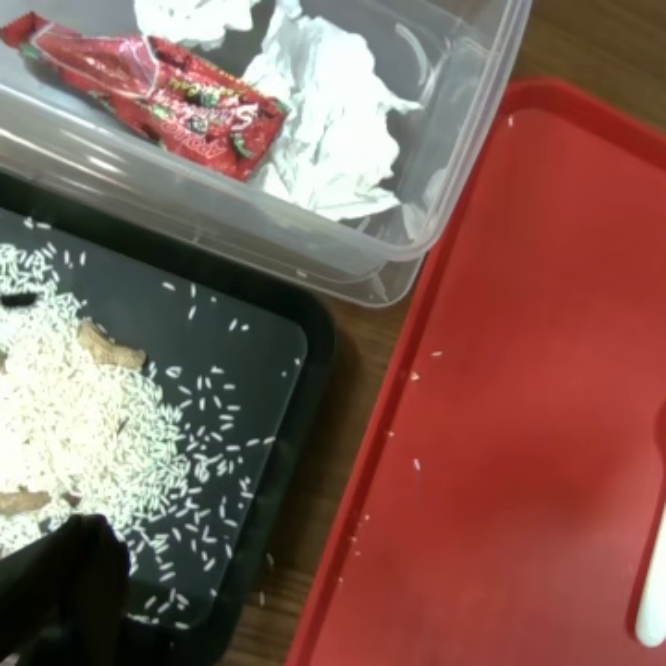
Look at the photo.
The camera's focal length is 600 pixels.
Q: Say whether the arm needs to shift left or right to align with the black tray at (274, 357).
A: left
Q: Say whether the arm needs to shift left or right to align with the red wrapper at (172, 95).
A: left
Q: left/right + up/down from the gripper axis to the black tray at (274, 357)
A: left 7.4 cm, then down 7.9 cm
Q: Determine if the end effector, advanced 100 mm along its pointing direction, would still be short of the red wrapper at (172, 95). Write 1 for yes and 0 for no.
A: 1
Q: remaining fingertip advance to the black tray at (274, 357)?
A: 21.0 cm
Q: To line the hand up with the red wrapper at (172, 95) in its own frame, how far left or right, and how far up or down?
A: left 12.1 cm, then up 4.8 cm
